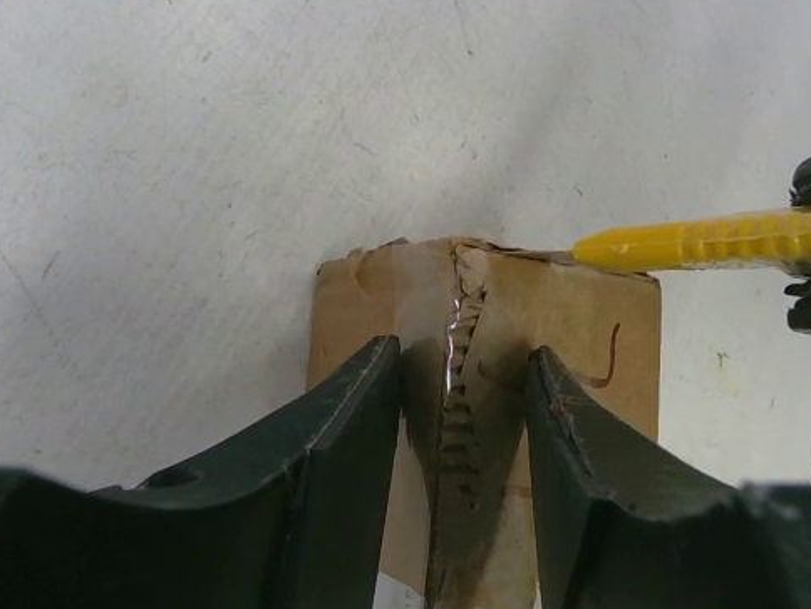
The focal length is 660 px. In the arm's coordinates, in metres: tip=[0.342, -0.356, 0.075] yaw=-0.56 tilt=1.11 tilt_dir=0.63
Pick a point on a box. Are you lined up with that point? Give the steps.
Box: at (470, 304)
Where the gripper would land if it went straight down: (460, 358)
Offset right in the image: about -0.003 m
Offset up in the image: about 0.012 m
Image right, in the arm's axes = (cos(yaw), sin(yaw)) = (cos(-0.56), sin(-0.56)) = (0.847, -0.531)
Image up, in the arm's axes = (-sin(yaw), cos(yaw)) = (0.531, 0.847)
Move = offset right * image right + offset up * image up = -0.003 * (0.847, -0.531) + 0.012 * (0.531, 0.847) = (0.004, 0.012) m
Target = tip + move = (0.342, -0.356) + (0.004, 0.012) = (0.346, -0.344) m
Length of the move = sqrt(0.004^2 + 0.012^2) = 0.013 m
Lined up (within 0.02 m)? 0.013 < 0.02, so yes
